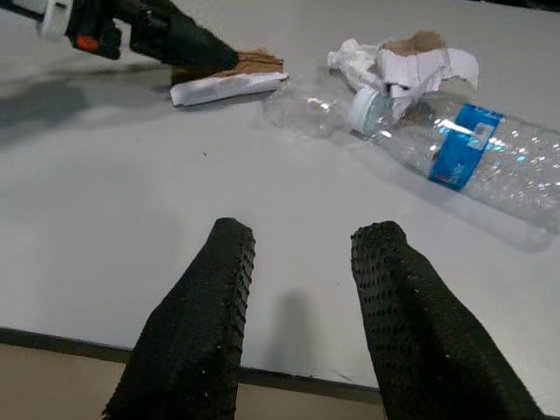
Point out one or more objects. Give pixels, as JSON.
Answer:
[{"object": "clear plastic bottle", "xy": [472, 153]}]

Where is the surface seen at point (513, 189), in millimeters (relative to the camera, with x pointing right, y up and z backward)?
(137, 10, -208)

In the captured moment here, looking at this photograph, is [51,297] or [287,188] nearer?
[51,297]

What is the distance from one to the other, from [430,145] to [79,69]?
0.289 meters

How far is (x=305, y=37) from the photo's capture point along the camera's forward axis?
409 mm

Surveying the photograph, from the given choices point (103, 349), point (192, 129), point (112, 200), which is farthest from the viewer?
point (192, 129)

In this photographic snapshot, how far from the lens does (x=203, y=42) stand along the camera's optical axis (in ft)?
0.771

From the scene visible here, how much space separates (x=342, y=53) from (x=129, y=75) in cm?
19.5

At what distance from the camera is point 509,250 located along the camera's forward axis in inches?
7.75

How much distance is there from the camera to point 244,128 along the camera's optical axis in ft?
0.859

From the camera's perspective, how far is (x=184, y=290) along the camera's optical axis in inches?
2.64

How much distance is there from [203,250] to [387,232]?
0.045 metres

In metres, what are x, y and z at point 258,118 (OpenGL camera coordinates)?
(-0.016, 0.068, -0.273)

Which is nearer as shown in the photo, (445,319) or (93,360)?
(445,319)

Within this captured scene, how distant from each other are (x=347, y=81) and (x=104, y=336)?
281mm

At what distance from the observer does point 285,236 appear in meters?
0.191

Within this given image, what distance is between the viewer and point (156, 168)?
22.1 centimetres

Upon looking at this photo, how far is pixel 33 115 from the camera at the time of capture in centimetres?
24.7
